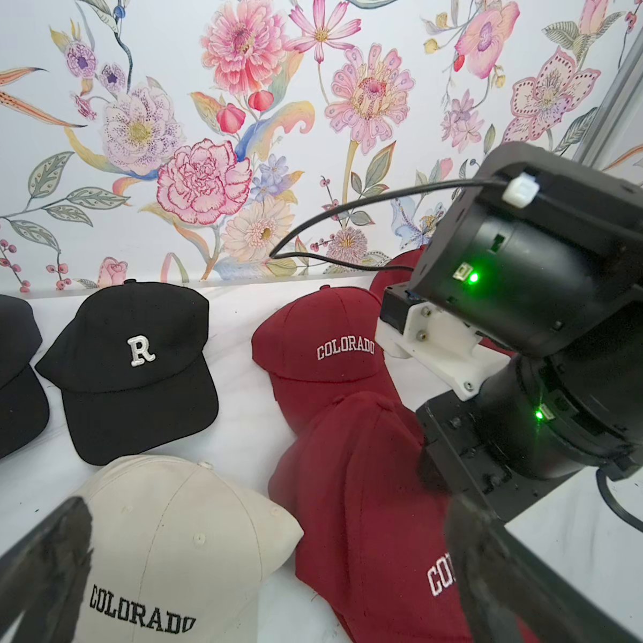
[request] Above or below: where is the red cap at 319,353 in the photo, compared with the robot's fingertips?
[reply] above
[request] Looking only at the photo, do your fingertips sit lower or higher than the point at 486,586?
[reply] higher
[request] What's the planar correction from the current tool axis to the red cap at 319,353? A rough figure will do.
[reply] right: 6 centimetres and down: 16 centimetres
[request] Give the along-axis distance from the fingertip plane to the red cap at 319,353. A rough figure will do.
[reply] approx. 32 centimetres
